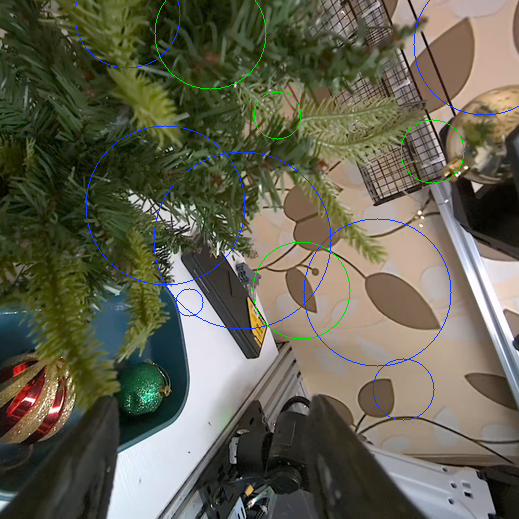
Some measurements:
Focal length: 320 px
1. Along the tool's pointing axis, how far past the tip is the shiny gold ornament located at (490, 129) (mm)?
148 mm.
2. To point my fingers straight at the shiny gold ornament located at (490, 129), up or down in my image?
Up.
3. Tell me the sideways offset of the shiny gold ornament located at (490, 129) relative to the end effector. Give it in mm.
178 mm to the right.
